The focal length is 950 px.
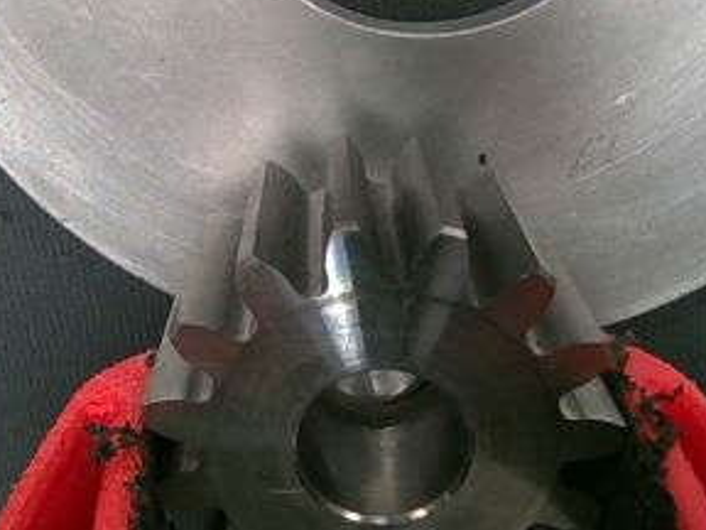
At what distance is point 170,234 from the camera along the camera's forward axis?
0.120m

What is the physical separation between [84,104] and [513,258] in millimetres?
60

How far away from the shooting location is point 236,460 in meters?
0.082

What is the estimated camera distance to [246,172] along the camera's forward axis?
117mm

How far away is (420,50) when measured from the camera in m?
0.112

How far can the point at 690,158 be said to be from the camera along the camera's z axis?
4.61 inches

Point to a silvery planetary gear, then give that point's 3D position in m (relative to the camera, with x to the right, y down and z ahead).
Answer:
(344,261), at (-0.001, 0.000, 0.080)

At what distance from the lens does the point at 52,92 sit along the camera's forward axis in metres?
0.113

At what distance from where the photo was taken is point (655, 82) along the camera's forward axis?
4.46 inches

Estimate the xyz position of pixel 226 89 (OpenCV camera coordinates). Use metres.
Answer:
(-0.015, -0.021, 0.113)

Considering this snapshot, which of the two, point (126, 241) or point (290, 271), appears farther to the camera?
point (126, 241)

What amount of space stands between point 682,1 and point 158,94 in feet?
0.207

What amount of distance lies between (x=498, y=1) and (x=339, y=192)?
0.039 m

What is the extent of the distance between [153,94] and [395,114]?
0.098ft

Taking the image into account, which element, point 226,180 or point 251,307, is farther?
point 226,180

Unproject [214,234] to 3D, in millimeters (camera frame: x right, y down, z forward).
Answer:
(-15, -3, 99)

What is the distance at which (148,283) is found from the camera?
130mm

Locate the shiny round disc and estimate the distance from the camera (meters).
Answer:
(40, 40), 0.110 meters

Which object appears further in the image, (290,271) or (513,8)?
(513,8)
